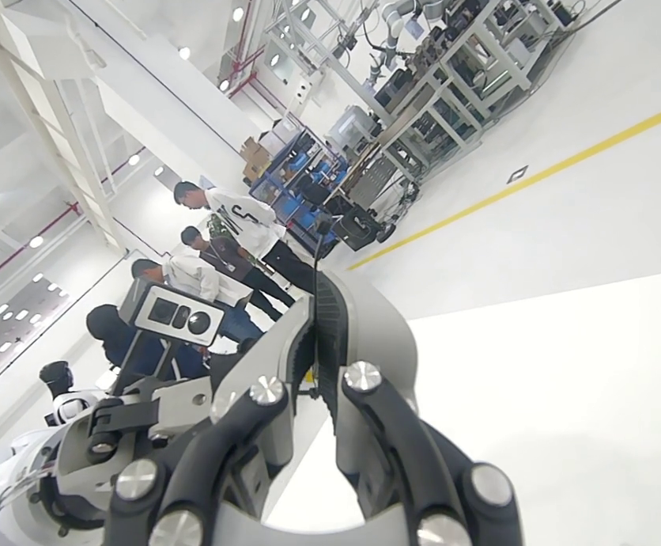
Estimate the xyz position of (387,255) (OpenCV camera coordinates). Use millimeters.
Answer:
(554, -160, 3583)

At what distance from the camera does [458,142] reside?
3728 millimetres

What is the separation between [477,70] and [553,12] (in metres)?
0.925

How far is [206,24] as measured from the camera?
5.659 m

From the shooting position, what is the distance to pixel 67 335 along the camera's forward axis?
18.906ft

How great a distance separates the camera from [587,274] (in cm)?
141.4

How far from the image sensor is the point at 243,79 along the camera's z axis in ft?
21.438

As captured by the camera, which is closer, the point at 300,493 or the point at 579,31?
the point at 300,493

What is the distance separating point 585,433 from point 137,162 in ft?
24.659

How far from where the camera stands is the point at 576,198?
1.800 m

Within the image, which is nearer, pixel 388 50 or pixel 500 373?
pixel 500 373

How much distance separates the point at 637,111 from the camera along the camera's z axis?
74.95 inches

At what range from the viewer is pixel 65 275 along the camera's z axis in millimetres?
6031

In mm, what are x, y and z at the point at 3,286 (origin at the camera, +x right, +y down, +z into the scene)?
(-5388, 244, 5530)

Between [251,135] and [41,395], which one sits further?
[41,395]

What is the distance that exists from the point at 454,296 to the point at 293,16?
11.424 feet

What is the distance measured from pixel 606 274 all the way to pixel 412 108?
3213 mm
